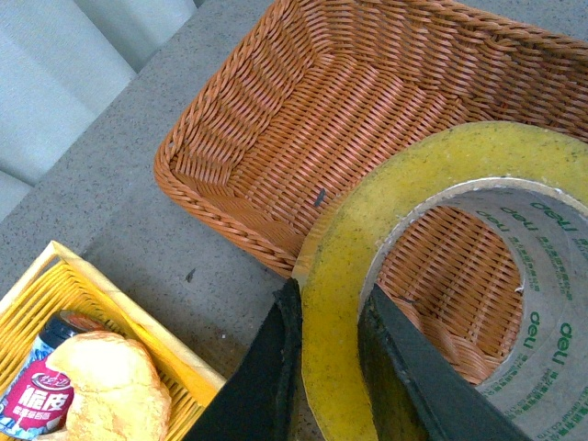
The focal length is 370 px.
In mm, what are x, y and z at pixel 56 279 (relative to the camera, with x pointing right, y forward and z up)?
(-180, 276, -41)

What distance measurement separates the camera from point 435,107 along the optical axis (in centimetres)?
30.4

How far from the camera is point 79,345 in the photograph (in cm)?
23.2

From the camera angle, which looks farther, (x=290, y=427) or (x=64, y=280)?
(x=64, y=280)

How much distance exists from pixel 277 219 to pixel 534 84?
0.214m

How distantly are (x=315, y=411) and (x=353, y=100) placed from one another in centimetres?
28.3

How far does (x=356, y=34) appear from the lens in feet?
1.050

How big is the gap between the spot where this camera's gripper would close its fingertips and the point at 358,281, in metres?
0.013

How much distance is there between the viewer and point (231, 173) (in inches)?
12.57

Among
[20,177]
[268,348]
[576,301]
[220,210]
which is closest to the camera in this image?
[268,348]

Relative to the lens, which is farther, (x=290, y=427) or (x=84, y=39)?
(x=84, y=39)

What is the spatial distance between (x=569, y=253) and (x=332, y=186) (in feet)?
0.648

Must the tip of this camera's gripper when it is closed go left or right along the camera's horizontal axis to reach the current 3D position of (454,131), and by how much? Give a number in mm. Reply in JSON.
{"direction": "right", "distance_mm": 32}

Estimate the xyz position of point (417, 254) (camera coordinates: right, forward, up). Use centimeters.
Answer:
(9.0, 26.6, -2.1)

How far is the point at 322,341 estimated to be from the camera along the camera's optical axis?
3.52 inches

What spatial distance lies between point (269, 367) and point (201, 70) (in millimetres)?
382

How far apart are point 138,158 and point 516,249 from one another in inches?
13.22

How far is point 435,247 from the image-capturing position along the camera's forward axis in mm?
265

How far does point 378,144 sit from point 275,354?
0.260m

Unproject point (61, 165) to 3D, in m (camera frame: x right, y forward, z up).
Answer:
(-0.242, 0.378, 0.063)

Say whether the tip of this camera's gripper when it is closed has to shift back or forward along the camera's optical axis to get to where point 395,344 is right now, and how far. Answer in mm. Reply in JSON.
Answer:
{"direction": "back", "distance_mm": 27}

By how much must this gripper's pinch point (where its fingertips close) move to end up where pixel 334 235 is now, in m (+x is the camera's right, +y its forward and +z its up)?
(0.000, -0.009, 0.016)

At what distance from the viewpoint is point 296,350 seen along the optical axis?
0.265 feet

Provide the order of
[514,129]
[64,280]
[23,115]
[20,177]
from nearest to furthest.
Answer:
[514,129] → [64,280] → [23,115] → [20,177]

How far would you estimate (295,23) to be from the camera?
0.314 m

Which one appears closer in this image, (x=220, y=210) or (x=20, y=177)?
(x=220, y=210)

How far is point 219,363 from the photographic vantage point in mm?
278
